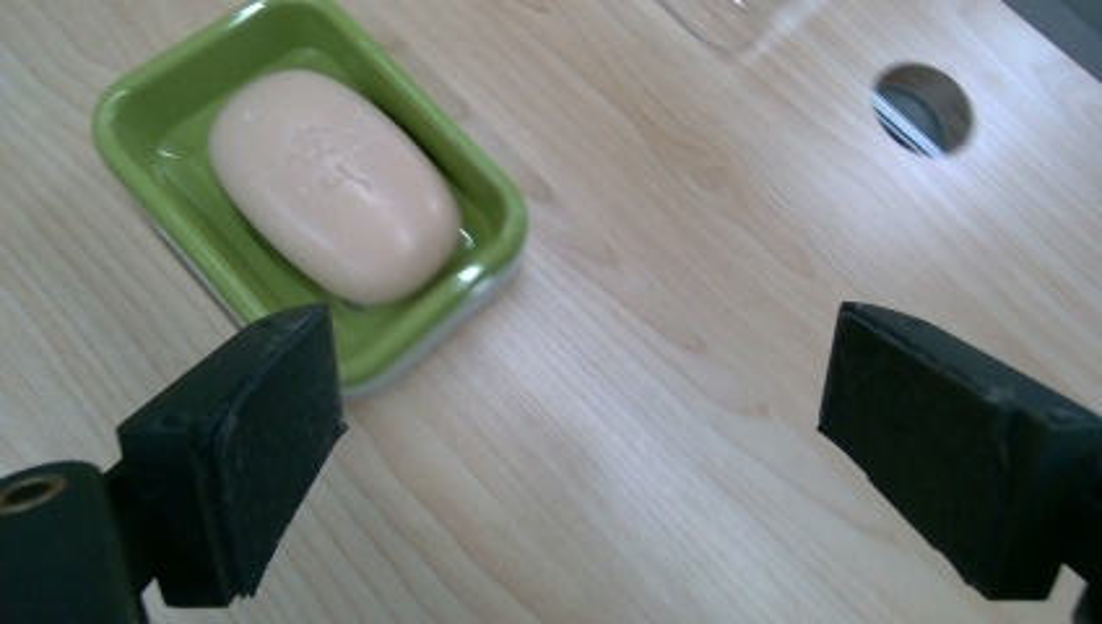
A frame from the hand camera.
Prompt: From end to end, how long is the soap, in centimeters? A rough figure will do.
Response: Approx. 9 centimetres.

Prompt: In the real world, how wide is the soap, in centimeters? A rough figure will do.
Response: Approx. 6 centimetres.

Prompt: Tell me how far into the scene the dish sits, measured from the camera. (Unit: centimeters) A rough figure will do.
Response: Approx. 19 centimetres.

